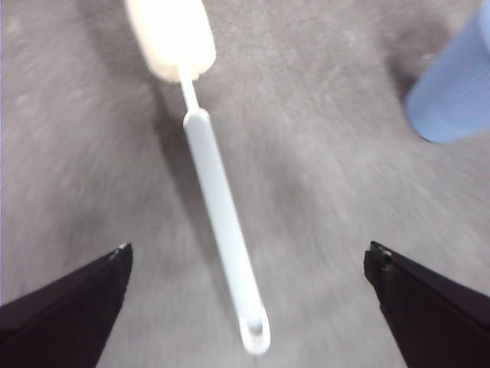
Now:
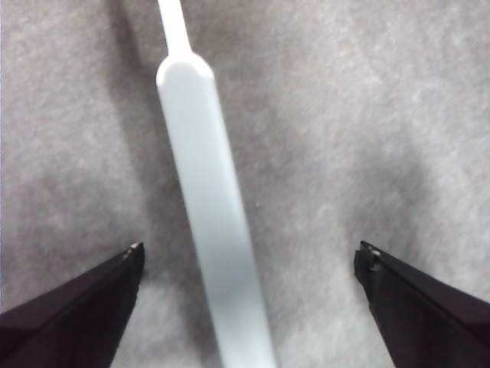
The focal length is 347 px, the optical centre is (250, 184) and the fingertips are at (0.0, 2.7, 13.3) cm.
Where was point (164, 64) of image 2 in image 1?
[186, 115]
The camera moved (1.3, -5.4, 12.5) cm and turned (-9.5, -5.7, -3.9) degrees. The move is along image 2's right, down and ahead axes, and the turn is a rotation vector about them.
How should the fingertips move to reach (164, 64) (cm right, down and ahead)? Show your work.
Same point in image 1: (186, 115)
Lens distortion: small
Without the rotation = (186, 115) rotated by (9.5, 5.7, 3.9) degrees = (226, 51)
Parallax in x = 226 - 164 = 62 px
Pixels from centre = 226 - 250 = -24 px
Depth = (focal length × move right - pixels from centre × move ahead) / parallax = (347 × 1.3 - (-24) × 12.5) / 62 = (451.1 - (-300)) / 62 = 751.1 / 62 = 12.1 cm
Right of the camera = (x - centre x) × depth / focal length = (164 - 250) × 12.1 / 347 = -3.0 cm
Down from the camera = (y - centre y) × depth / focal length = (64 - 184) × 12.1 / 347 = -4.2 cm
Offset = (right, down, depth) - fingertips = (-3.0, -4.2, 12.1) - (0.0, 2.7, 13.3) = (-3.0, -6.9, -1.2) cm
Between the fingers? no
